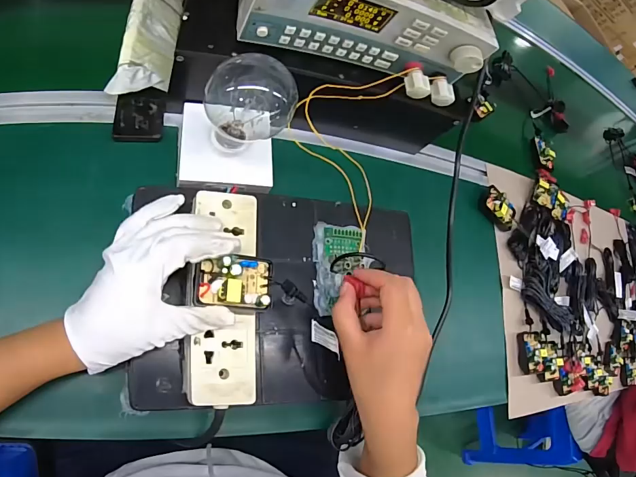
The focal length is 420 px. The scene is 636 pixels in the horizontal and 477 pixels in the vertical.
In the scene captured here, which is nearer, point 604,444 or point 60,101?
point 60,101

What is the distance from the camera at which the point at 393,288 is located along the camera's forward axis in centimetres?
32.0

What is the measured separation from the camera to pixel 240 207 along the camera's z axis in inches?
13.27

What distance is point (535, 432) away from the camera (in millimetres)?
1450

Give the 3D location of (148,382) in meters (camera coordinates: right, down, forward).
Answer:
(-0.138, 0.112, 0.303)

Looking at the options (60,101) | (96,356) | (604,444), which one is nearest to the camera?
(96,356)

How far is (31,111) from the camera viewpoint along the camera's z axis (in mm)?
332

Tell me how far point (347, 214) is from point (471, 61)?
0.19 m

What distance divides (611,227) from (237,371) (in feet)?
2.68

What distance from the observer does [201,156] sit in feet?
1.21

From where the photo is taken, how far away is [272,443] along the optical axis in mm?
475

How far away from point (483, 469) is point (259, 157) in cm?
160.9

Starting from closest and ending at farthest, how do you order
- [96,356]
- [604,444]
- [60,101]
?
[96,356]
[60,101]
[604,444]

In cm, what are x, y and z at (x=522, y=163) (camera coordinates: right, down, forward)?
(34.5, -14.1, 64.7)

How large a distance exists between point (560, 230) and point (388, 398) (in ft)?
1.54

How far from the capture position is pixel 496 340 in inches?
19.57

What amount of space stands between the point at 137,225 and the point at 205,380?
5.16 inches

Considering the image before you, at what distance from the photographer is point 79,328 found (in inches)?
10.21

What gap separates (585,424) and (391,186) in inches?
39.65

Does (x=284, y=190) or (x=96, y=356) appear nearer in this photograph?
(x=96, y=356)

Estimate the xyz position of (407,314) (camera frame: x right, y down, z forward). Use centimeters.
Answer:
(6.8, 5.7, 31.0)

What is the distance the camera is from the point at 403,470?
0.33 m
